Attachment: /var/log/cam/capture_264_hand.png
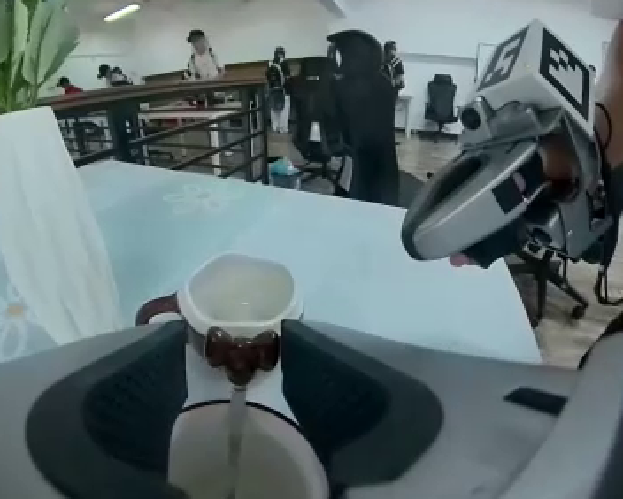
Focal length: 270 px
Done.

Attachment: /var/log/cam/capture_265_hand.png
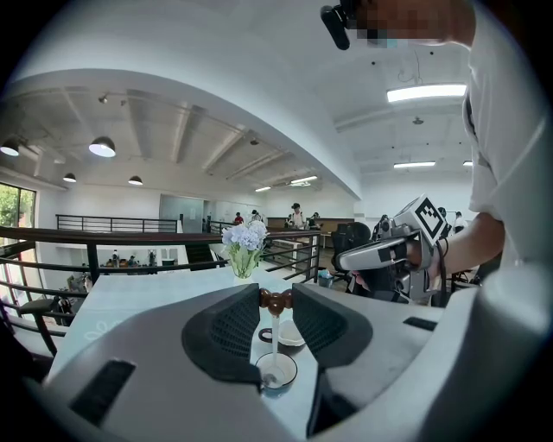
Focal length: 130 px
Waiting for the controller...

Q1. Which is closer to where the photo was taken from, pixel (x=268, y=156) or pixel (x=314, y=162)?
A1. pixel (x=314, y=162)

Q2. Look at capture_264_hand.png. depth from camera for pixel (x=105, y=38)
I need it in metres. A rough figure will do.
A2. about 3.04 m

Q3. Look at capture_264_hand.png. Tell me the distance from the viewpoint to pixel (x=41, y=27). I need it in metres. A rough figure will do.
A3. about 0.06 m

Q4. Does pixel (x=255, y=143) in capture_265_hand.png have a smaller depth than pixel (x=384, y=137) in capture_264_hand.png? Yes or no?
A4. no

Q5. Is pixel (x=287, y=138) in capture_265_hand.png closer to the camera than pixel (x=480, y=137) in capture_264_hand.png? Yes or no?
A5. no

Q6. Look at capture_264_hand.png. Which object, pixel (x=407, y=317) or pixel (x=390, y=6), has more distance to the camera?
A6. pixel (x=390, y=6)

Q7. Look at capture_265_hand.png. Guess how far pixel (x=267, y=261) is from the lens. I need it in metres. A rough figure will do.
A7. about 3.57 m

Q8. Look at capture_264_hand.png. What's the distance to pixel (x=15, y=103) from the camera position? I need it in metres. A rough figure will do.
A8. about 0.07 m

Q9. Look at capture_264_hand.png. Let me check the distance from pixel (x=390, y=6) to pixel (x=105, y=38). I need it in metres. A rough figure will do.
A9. about 5.43 m

